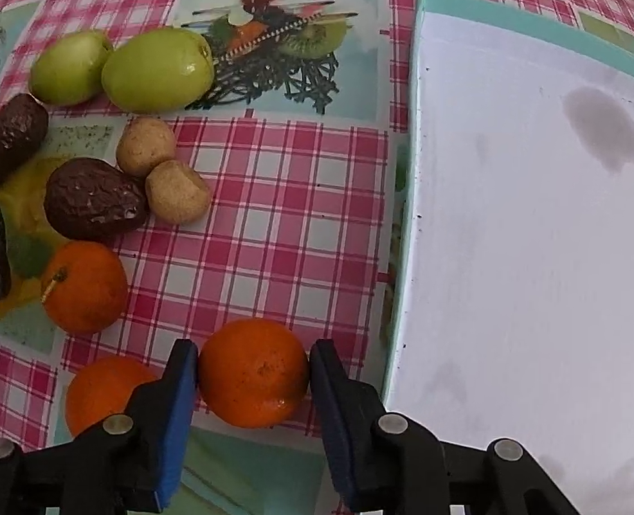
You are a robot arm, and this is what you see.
What's the camera's distance to the surface at (375,168) (inches)? A rough figure will do. -> Approx. 6 in
Figure out whether the orange at (254,374) or the surface at (188,270) is nearer the camera. -> The orange at (254,374)
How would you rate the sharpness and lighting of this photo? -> The photo is a little soft, with dim but even lighting that leaves the main objects easy to see.
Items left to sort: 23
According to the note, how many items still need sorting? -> There are 23 items left to sort.
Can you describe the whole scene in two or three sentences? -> A black gripper holds an orange fruit between its two jaws above a table covered with a pink and white checked cloth that has printed food pictures. To the left are more orange fruits, wrinkled dark brown fruits, two round tan items and two green fruits. A white tray with a pale teal rim sits on the right.
If I'm looking through this camera, how far away is the surface at (132,281) (inches)? A rough figure will do. -> Approx. 6 in
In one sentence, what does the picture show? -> It shows a two-jawed gripper around an orange fruit on a checked tablecloth, with other fruits on the left and a pale tray on the right.
Between the surface at (11,9) and the surface at (550,35), which is at greater depth? -> The surface at (11,9)
